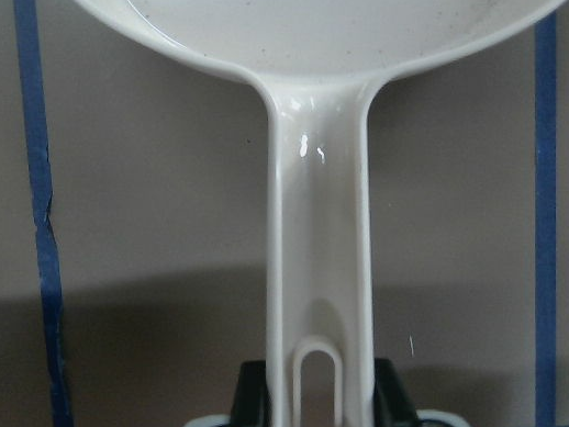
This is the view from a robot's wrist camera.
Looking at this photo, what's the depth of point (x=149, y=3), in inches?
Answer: About 7.9 inches.
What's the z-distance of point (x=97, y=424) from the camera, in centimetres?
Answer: About 25.0 centimetres.
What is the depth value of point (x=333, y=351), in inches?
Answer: About 5.9 inches.
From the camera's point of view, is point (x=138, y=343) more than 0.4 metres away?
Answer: No.
